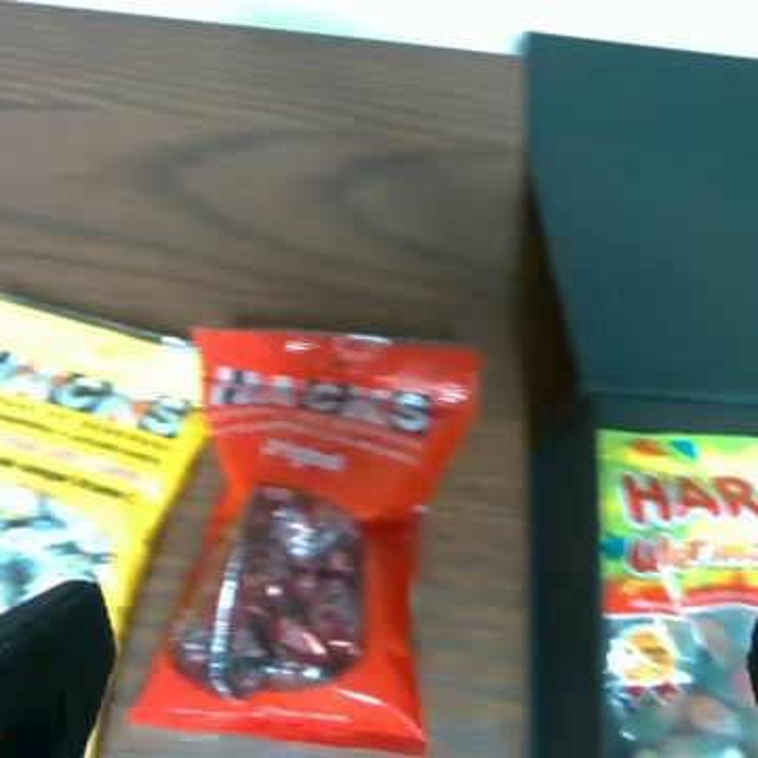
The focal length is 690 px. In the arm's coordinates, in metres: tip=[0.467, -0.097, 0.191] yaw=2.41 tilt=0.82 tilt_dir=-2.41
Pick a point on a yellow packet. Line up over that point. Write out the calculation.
Yellow packet: at (57, 432)
Spot straight below the gripper: (370, 628)
Gap right in the image ≈ -0.124 m
Gap up in the image ≈ 0.070 m
Image right, in the arm's axes = (cos(yaw), sin(yaw)) = (cos(2.41), sin(2.41)) = (-0.744, 0.668)
Image up, in the arm's axes = (-sin(yaw), cos(yaw)) = (-0.668, -0.744)
Move = gap right × image right + gap up × image up = -0.124 × (-0.744, 0.668) + 0.070 × (-0.668, -0.744) = (0.045, -0.135) m
Goal = tip + move = (0.467, -0.097) + (0.045, -0.135) = (0.512, -0.232) m
Length of the move = √(0.045² + (-0.135)²) = 0.142 m
Already lined up (within 0.02 m)? 0.142 ≥ 0.02, so no
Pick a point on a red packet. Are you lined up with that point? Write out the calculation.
Red packet: at (340, 411)
Spot straight below the gripper: (370, 628)
Gap right in the image ≈ -0.016 m
Gap up in the image ≈ 0.080 m
Image right, in the arm's axes = (cos(yaw), sin(yaw)) = (cos(2.41), sin(2.41)) = (-0.744, 0.668)
Image up, in the arm's axes = (-sin(yaw), cos(yaw)) = (-0.668, -0.744)
Move = gap right × image right + gap up × image up = -0.016 × (-0.744, 0.668) + 0.080 × (-0.668, -0.744) = (-0.042, -0.070) m
Goal = tip + move = (0.467, -0.097) + (-0.042, -0.070) = (0.425, -0.167) m
Length of the move = √((-0.042)² + (-0.070)²) = 0.082 m
Lined up (within 0.02 m)? 0.082 ≥ 0.02, so no
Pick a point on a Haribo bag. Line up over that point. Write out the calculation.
Haribo bag: at (737, 514)
Spot straight below the gripper: (370, 628)
Gap right in the image ≈ 0.150 m
Gap up in the image ≈ 0.045 m
Image right, in the arm's axes = (cos(yaw), sin(yaw)) = (cos(2.41), sin(2.41)) = (-0.744, 0.668)
Image up, in the arm's axes = (-sin(yaw), cos(yaw)) = (-0.668, -0.744)
Move = gap right × image right + gap up × image up = 0.150 × (-0.744, 0.668) + 0.045 × (-0.668, -0.744) = (-0.142, 0.067) m
Goal = tip + move = (0.467, -0.097) + (-0.142, 0.067) = (0.325, -0.030) m
Length of the move = √((-0.142)² + 0.067²) = 0.157 m
Already lined up (within 0.02 m)? 0.157 ≥ 0.02, so no
